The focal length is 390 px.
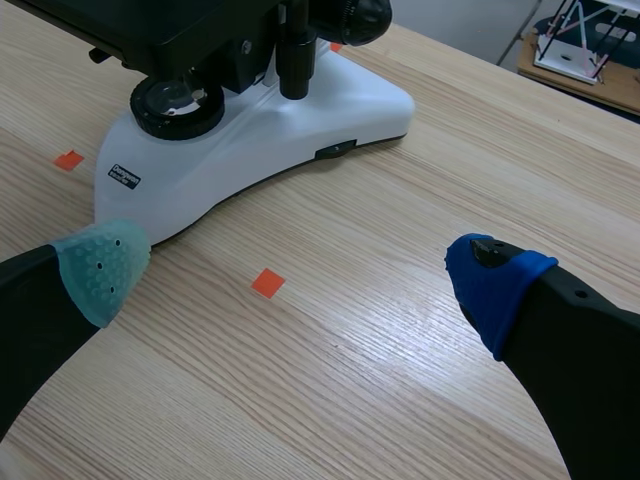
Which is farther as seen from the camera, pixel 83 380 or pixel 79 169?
pixel 79 169

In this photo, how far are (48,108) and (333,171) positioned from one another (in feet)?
0.923

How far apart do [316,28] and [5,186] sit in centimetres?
28.7

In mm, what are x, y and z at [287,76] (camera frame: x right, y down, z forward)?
(-27, -113, 273)

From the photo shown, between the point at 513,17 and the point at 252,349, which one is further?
the point at 513,17

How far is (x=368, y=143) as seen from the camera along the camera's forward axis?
37.9 centimetres

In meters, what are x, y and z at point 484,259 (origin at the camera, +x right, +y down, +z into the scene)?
(0.041, 0.006, 0.101)

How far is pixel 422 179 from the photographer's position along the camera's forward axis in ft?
1.220

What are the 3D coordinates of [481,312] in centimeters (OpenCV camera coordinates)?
(4.1, 2.0, 10.2)

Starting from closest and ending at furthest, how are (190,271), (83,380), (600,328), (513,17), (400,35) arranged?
1. (600,328)
2. (83,380)
3. (190,271)
4. (400,35)
5. (513,17)

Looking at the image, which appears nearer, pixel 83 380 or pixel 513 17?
pixel 83 380

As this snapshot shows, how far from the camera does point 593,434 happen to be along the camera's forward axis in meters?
0.071

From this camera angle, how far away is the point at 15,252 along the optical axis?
0.296 meters

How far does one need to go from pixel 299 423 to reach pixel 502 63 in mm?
1352

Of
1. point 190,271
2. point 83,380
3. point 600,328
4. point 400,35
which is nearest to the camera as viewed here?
point 600,328

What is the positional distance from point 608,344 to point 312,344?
231mm

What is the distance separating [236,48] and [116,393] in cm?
23.9

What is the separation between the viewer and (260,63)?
288mm

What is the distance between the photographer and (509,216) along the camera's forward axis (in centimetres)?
36.0

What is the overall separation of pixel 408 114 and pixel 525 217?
0.477 ft

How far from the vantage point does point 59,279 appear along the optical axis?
0.296 feet

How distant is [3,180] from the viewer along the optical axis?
326mm

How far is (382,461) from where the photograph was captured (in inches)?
9.81
